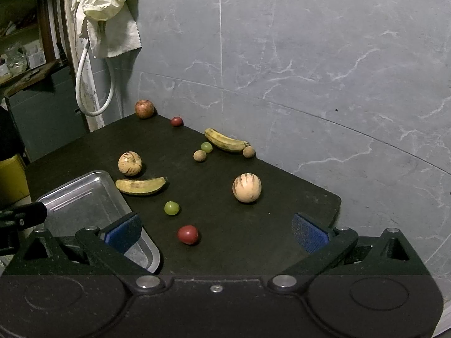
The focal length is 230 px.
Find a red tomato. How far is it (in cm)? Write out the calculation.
Location: (187, 234)
Opposite edges: (178, 229), (198, 239)
Size in the image = √((198 − 178)² + (239 − 229)²) = 22 px
Actual size ≈ 3.3 cm
Depth = focal length × actual size / size in the image = 230 × 3.3 / 22 = 34.5 cm
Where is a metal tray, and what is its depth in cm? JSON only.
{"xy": [88, 200], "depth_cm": 43.2}
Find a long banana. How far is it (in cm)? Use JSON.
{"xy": [221, 141], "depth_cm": 55.3}
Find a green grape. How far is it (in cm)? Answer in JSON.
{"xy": [171, 207], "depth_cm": 39.8}
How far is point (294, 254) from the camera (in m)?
0.332
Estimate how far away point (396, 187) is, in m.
0.333
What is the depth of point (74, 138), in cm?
122.1
